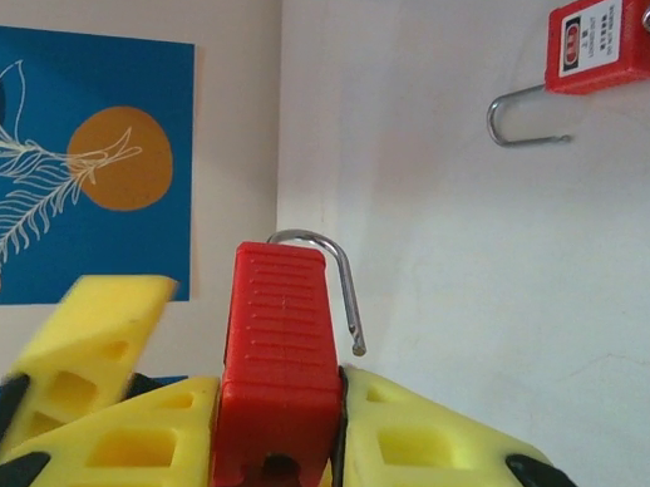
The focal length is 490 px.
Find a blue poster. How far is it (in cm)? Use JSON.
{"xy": [30, 149], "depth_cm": 73.2}
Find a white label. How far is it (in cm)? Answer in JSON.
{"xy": [591, 30], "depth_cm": 20.7}
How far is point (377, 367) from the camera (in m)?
0.439
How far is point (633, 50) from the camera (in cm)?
19.0
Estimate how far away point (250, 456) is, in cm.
8.1
